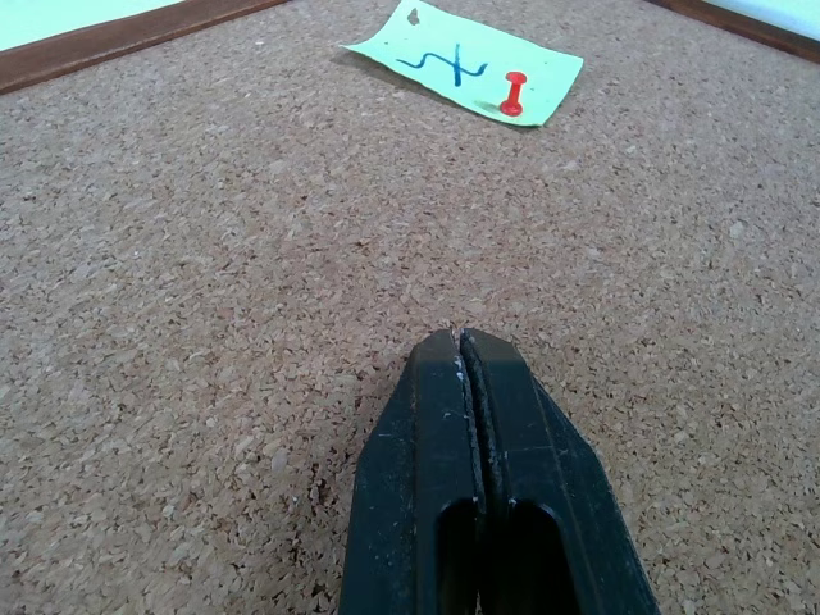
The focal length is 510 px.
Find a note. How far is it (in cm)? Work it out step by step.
Location: (463, 58)
Edge pixels: (379, 32), (563, 98)
Size in pixels = √((563 - 379)² + (98 - 32)²) = 195 px
Real size ≈ 7.2 cm
Depth = focal length × real size / size in pixels = 510 × 7.2 / 195 = 18.8 cm
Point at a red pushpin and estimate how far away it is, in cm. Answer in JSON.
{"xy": [510, 108], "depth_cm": 16.7}
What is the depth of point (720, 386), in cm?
11.1
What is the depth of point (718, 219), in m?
0.145
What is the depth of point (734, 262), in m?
0.135
